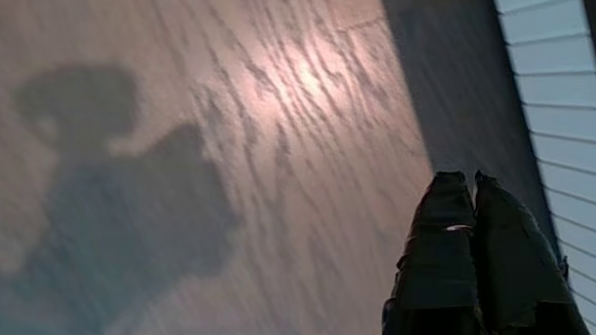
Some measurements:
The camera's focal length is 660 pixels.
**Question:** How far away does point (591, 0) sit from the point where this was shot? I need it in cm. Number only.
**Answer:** 30.7

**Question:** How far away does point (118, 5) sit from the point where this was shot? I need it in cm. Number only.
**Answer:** 52.8

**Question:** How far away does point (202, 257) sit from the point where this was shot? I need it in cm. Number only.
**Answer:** 55.5

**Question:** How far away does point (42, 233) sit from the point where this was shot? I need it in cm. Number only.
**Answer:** 53.9

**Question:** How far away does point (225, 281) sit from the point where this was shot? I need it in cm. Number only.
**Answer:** 56.0

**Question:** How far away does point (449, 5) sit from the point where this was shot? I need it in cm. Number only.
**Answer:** 55.4

